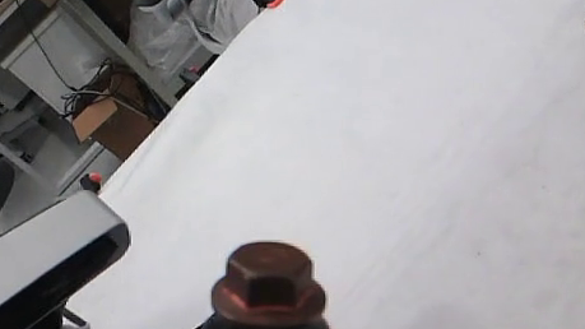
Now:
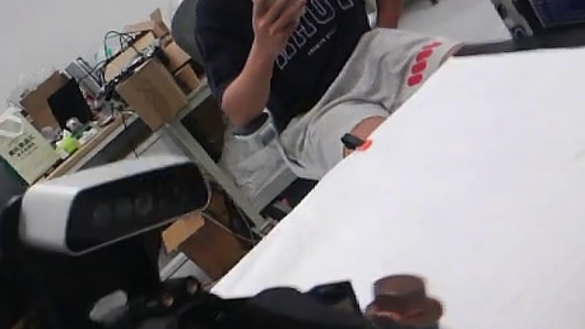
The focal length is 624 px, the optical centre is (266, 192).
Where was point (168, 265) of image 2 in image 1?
[83, 157]
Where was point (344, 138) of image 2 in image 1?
out of view
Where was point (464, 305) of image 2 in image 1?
[385, 159]
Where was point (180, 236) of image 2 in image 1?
[93, 124]
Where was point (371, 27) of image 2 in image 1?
out of view
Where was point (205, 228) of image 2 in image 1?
[119, 115]
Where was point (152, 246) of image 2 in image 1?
moved
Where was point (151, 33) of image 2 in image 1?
out of view
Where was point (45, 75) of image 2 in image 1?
out of view
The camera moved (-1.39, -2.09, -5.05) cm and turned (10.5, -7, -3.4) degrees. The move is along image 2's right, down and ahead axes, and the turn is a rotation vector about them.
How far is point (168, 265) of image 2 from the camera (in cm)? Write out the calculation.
Same point in image 1: (83, 157)
Lens distortion: small
With the camera's turn undone = (83, 157) rotated by (-10.5, 7, 3.4) degrees = (162, 263)
Parallax in x = 162 - 168 = -6 px, too small to triangulate
Estimated depth ≈ 310.6 cm
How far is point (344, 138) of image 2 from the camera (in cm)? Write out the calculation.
Same point in image 1: out of view, so can't triangulate
Estimated depth ≈ 79.4 cm
